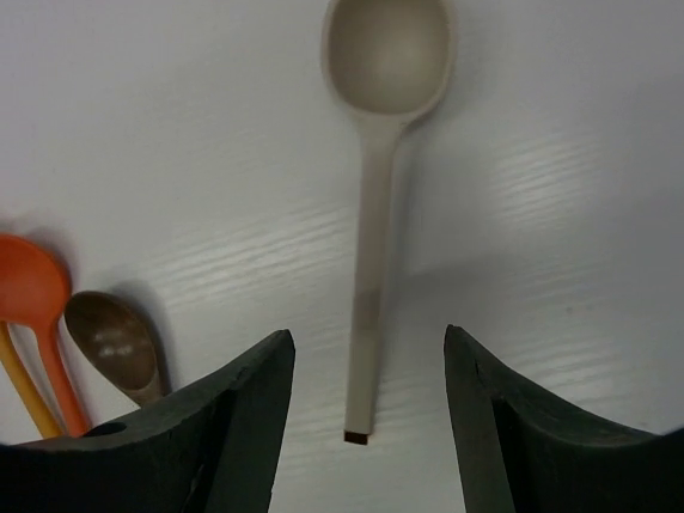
**Question:** If the slim beige plastic spoon seen at (389, 40) tows the brown spoon seen at (104, 327) behind it, which way is the pair heading in the image, right or left?
**Answer:** Right

**Question:** Which way should I push the slim beige plastic spoon seen at (389, 40) to get it closer to the orange spoon seen at (36, 289): right or left, from the camera's view?
**Answer:** Left

